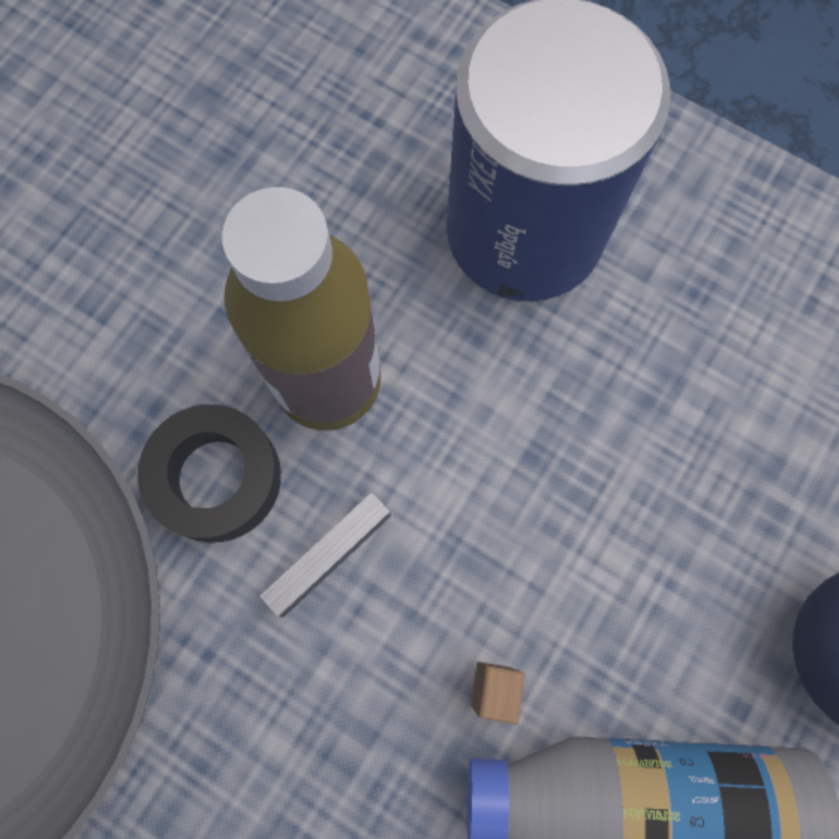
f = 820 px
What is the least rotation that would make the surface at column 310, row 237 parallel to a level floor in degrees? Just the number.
0
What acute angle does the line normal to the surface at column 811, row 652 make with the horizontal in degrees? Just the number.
10
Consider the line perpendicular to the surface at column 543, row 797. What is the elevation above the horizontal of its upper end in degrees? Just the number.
60
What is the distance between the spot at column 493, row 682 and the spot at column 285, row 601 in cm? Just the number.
9.2
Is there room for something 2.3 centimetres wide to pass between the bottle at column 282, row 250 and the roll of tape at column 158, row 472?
no
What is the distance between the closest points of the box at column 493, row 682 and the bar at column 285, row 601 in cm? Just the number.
6.8
